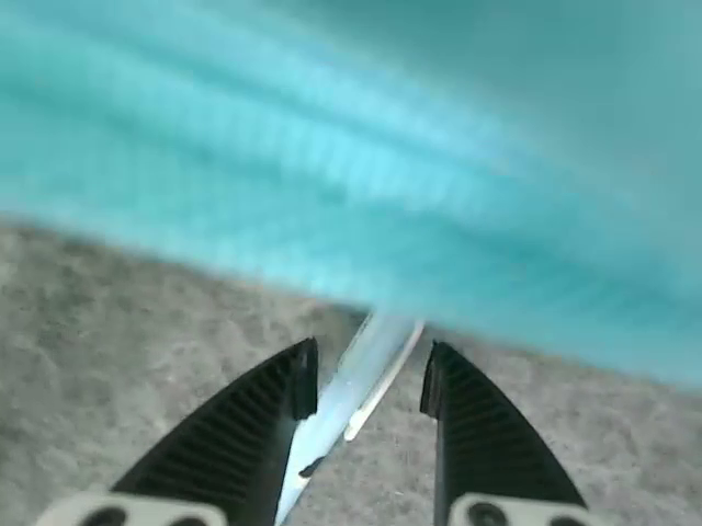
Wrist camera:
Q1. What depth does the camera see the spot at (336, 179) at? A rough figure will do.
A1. Approximately 0.12 m.

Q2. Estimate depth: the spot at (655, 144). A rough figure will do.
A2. Approximately 0.11 m.

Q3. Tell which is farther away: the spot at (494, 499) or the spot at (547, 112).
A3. It's the spot at (547, 112).

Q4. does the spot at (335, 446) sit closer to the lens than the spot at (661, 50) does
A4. No.

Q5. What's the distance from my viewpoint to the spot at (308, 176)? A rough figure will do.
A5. Approximately 0.12 m.

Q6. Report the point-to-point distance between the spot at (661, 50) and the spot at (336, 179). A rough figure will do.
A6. I'd say 0.08 m.

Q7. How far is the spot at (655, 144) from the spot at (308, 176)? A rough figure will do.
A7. Roughly 0.08 m.

